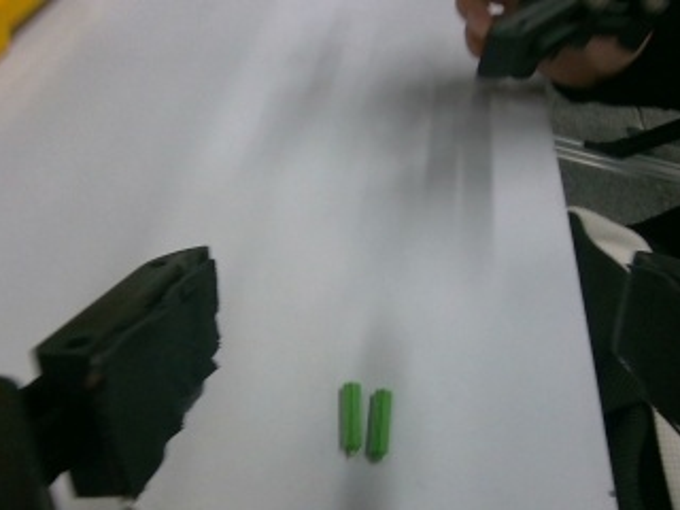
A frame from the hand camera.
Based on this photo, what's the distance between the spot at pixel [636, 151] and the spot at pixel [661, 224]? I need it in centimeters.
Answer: 117.2 centimeters
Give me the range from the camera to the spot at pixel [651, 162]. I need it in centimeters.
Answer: 132.5 centimeters
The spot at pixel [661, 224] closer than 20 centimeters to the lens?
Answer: no
